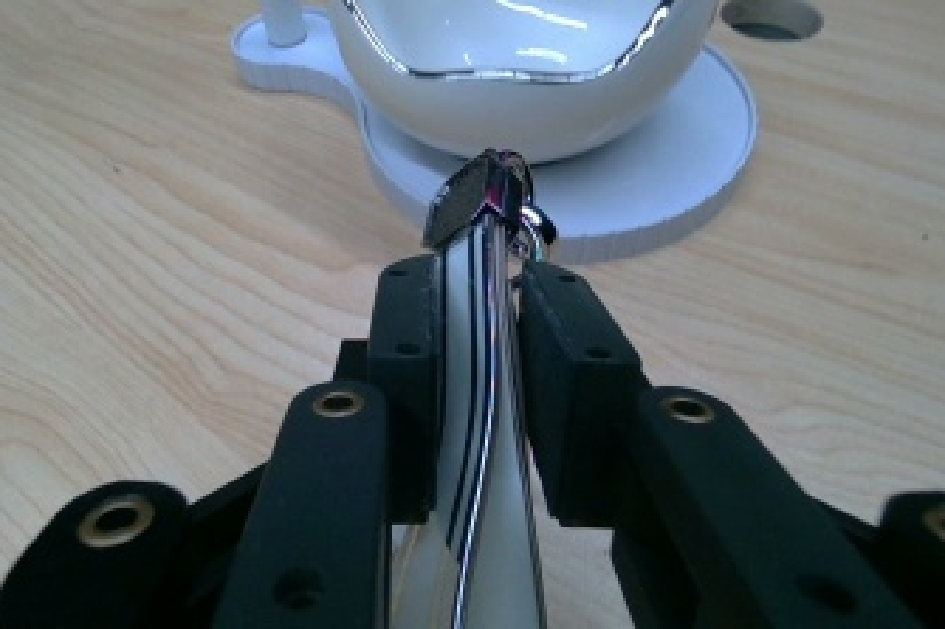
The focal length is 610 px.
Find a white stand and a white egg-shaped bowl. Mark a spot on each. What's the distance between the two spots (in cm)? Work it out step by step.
White stand: at (630, 196), depth: about 22.8 cm
White egg-shaped bowl: at (517, 52), depth: about 25.1 cm
Offset in the image plane: about 7.4 cm
Depth offset = 25.1 - 22.8 = 2.3 cm
Total distance = sqrt(offset in the image plane^2 + depth offset^2) = sqrt(7.4^2 + 2.3^2) = 7.7 cm
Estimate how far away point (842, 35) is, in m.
0.31
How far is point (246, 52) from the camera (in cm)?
31.1
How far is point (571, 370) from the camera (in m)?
0.08
